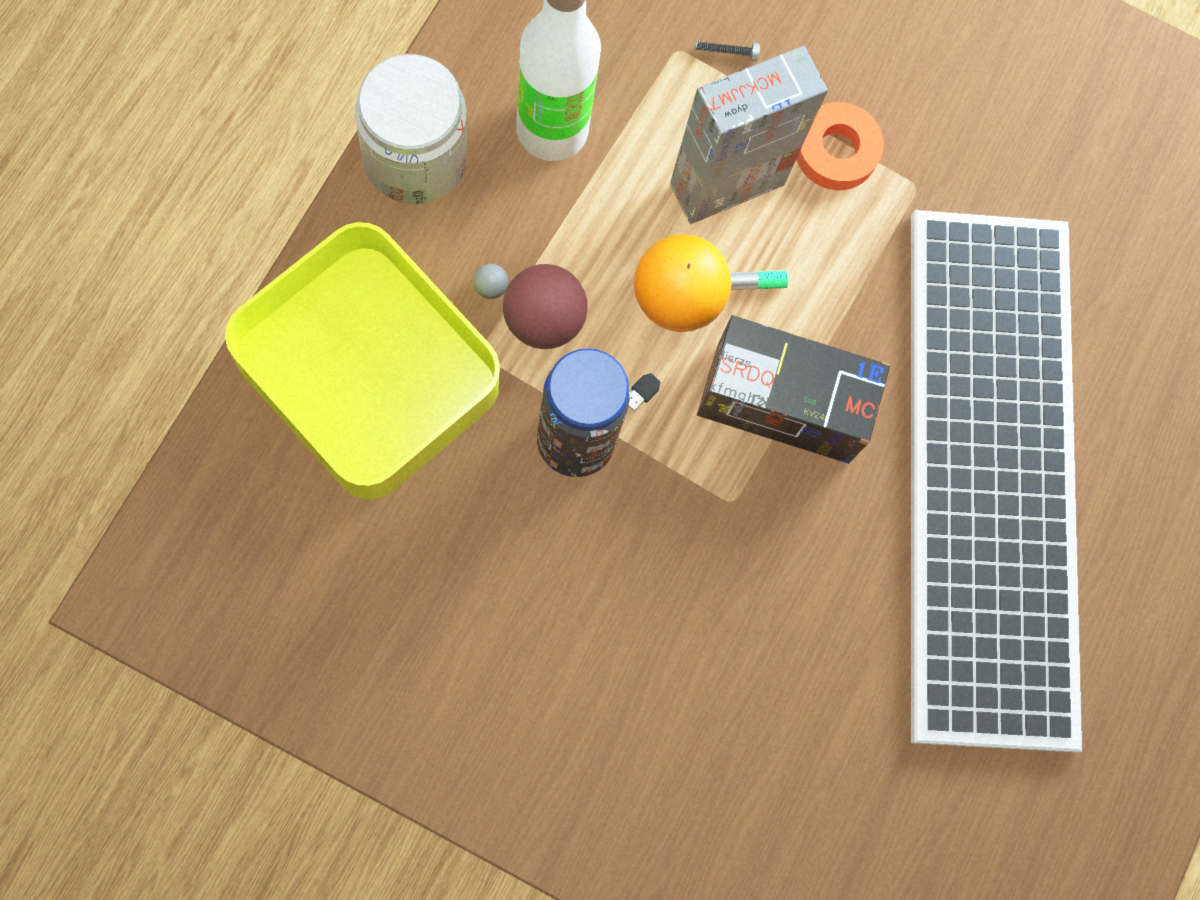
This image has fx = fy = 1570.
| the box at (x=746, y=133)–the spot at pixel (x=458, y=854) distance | 1.11 meters |
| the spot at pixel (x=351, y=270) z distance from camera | 1.26 meters |
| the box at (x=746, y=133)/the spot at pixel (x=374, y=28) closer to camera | the box at (x=746, y=133) |
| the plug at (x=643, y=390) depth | 1.25 meters |
